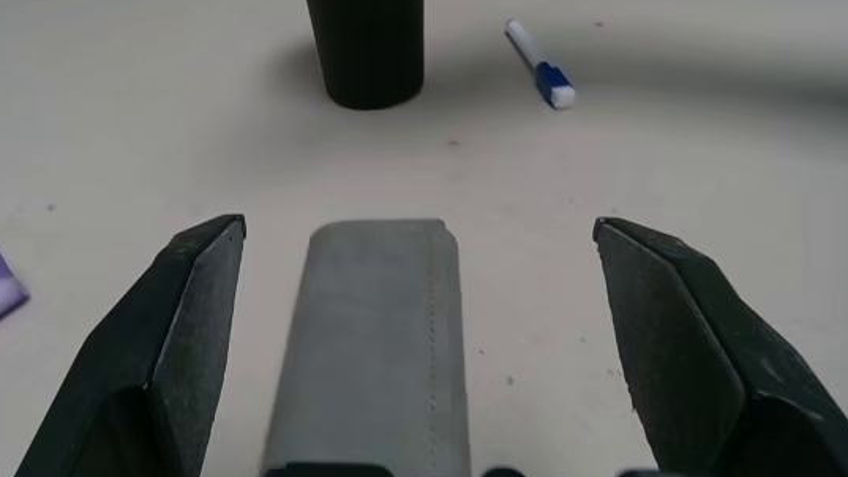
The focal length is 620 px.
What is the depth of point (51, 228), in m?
0.311
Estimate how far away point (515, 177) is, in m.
0.305
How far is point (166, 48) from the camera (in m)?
0.485
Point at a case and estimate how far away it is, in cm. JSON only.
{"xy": [375, 357], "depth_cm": 19.6}
